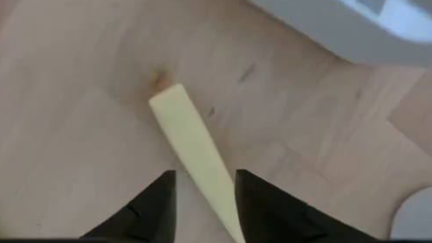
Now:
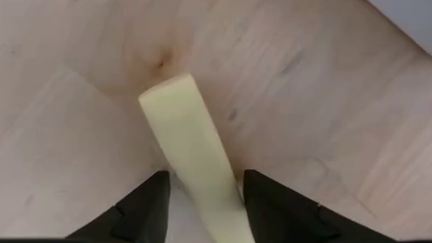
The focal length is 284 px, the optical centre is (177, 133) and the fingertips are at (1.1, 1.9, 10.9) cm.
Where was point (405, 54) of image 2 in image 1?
[325, 61]
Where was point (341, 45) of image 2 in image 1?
[280, 58]
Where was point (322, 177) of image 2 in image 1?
[284, 155]
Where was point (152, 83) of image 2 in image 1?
[154, 93]
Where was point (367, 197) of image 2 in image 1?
[323, 168]
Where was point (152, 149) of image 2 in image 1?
[158, 140]
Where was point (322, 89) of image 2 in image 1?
[272, 89]
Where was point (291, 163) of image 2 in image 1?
[259, 144]
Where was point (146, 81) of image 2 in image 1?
[150, 93]
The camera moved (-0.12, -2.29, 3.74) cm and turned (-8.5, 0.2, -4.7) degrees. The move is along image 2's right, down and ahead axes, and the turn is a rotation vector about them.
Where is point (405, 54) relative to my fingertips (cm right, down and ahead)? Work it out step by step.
Same point in image 1: (325, 61)
Lens distortion: small
With the camera's turn undone = (325, 61) rotated by (8.5, -0.2, 4.7) degrees = (338, 28)
Parallax in x = 338 − 405 = -67 px
Pixels from centre = 338 − 177 = 161 px
Depth = (focal length × move right − pixels from centre × move ahead) ÷ parallax = (284 × (-0.12) − 161 × 3.74) ÷ (-67) = (-34.08 − 602.14) ÷ (-67) = -636.22 ÷ (-67) = 9.5 cm
Right of the camera = (x − centre x) × depth ÷ focal length = (405 − 177) × 9.5 ÷ 284 = 7.6 cm
Down from the camera = (y − centre y) × depth ÷ focal length = (54 − 133) × 9.5 ÷ 284 = -2.6 cm
From the fingertips = (right, down, depth) − fingertips = (7.6, -2.6, 9.5) − (1.1, 1.9, 10.9) = (6.5, -4.5, -1.4) cm
If I closed now, would that point be between the fingertips? no
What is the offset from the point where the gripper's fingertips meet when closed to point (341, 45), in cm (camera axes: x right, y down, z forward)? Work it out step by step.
Same point in image 1: (280, 58)
Lens distortion: small
With the camera's turn undone = (280, 58) rotated by (8.5, -0.2, 4.7) degrees = (292, 20)
Parallax in x = 292 − 341 = -49 px
Pixels from centre = 292 − 177 = 115 px
Depth = (focal length × move right − pixels from centre × move ahead) ÷ parallax = (284 × (-0.12) − 115 × 3.74) ÷ (-49) = (-34.08 − 430.1) ÷ (-49) = -464.18 ÷ (-49) = 9.5 cm
Right of the camera = (x − centre x) × depth ÷ focal length = (341 − 177) × 9.5 ÷ 284 = 5.5 cm
Down from the camera = (y − centre y) × depth ÷ focal length = (45 − 133) × 9.5 ÷ 284 = -2.9 cm
From the fingertips = (right, down, depth) − fingertips = (5.5, -2.9, 9.5) − (1.1, 1.9, 10.9) = (4.4, -4.8, -1.4) cm
If I closed now, would that point be between the fingertips? no
